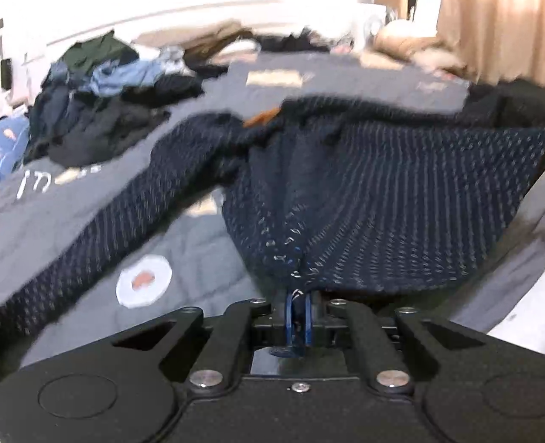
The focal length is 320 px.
nearest to cam (the point at (198, 28)|the point at (374, 64)): The point at (374, 64).
depth of the point at (515, 31): 109.6 cm.
depth to the point at (230, 61): 133.2 cm.
direct distance the point at (30, 259)–the point at (213, 182): 29.8 cm.
